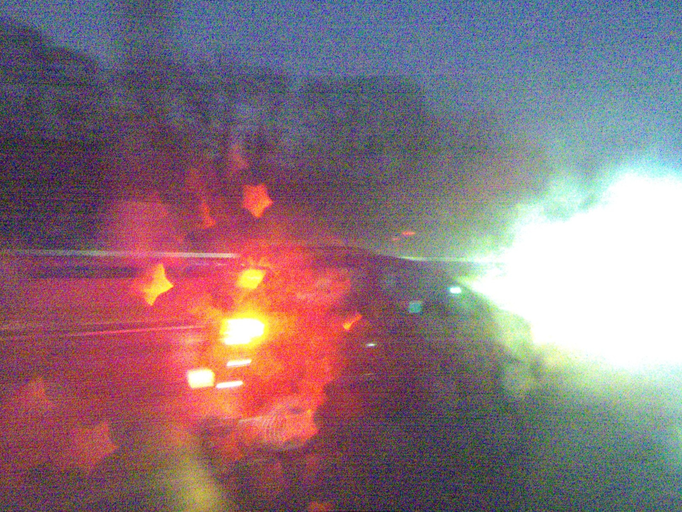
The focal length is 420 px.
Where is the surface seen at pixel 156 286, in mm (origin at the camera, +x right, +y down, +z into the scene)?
(-1288, 203, 3011)

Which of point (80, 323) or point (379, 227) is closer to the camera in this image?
point (80, 323)

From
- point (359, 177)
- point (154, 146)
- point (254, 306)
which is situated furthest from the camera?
point (359, 177)

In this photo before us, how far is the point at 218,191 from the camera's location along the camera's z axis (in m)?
41.2

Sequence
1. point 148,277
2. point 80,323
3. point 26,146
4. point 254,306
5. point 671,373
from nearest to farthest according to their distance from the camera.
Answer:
point 80,323
point 148,277
point 254,306
point 671,373
point 26,146

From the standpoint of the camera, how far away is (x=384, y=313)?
366 centimetres

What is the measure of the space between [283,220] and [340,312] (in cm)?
3884

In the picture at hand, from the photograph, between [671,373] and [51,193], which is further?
[51,193]

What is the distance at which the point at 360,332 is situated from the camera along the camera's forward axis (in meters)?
3.41

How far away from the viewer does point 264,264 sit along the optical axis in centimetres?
315

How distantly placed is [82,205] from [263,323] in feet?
125

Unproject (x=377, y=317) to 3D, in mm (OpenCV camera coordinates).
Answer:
(321, 514, 3628)

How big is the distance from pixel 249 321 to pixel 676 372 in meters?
6.01

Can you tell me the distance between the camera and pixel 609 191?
71456 millimetres

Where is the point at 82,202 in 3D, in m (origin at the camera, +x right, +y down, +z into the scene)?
(-21.41, -4.24, 36.02)

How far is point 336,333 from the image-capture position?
3.29 m

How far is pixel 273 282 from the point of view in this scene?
3.19m

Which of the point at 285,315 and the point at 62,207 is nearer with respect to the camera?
the point at 285,315

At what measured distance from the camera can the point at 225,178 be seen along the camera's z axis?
43.4m

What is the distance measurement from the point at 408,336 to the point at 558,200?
7355 centimetres

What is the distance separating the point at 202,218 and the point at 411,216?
75.8ft

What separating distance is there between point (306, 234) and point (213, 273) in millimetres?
39342

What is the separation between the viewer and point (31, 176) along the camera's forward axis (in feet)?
109
